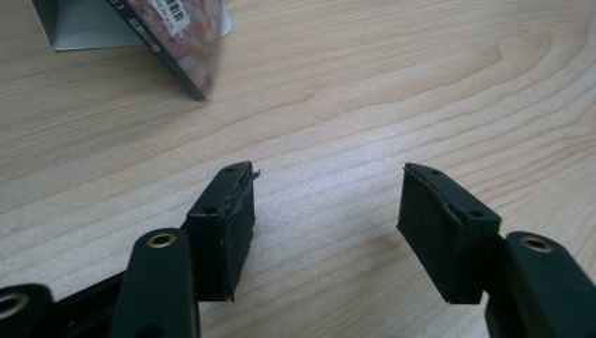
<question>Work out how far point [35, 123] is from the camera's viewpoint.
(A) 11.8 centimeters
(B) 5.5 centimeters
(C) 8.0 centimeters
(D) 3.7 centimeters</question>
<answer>A</answer>
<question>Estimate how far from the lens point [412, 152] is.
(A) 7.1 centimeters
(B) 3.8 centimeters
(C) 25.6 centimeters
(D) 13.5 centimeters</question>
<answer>D</answer>
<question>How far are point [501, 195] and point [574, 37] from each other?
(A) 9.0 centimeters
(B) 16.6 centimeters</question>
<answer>B</answer>
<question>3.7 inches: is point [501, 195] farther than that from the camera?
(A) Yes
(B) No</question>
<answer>A</answer>
